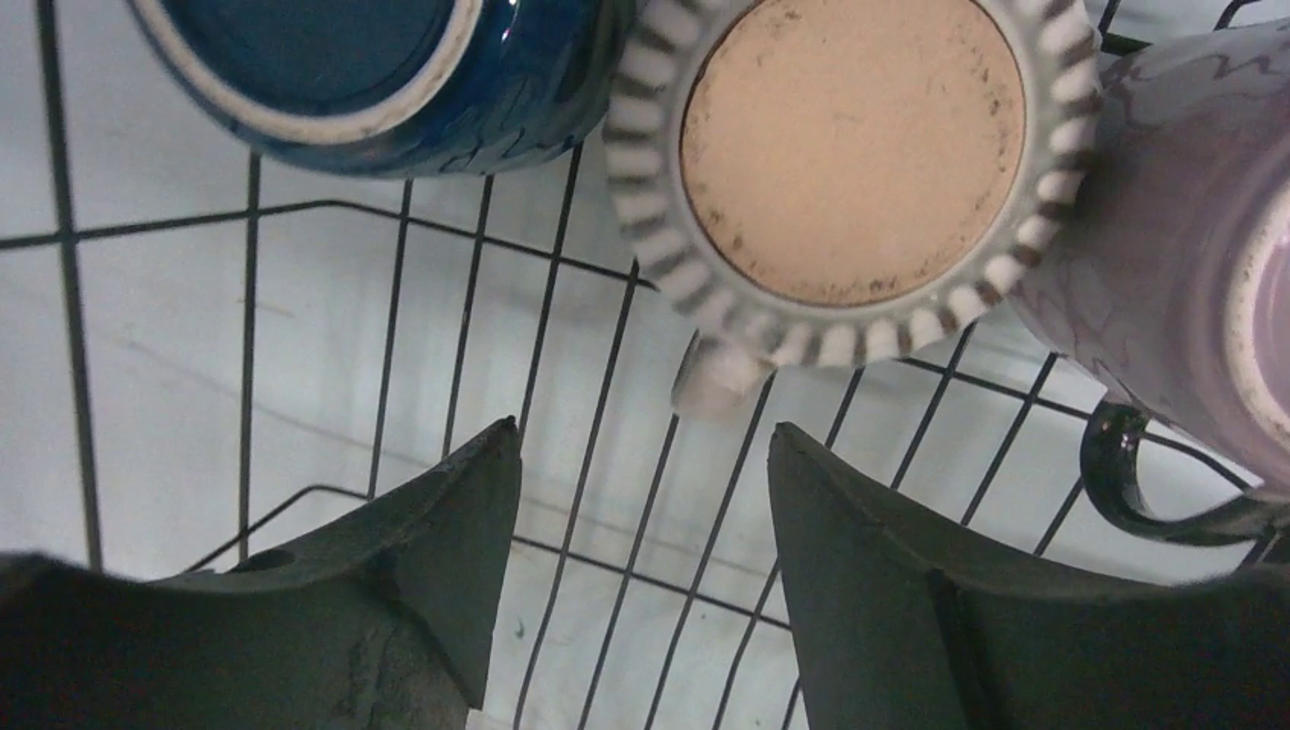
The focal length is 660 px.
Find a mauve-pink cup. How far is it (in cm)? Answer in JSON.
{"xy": [1153, 297], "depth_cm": 11.7}
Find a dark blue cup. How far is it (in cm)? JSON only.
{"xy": [364, 87], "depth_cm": 11.7}
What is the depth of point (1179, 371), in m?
0.116
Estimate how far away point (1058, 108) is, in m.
0.111
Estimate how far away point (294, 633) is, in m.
0.055
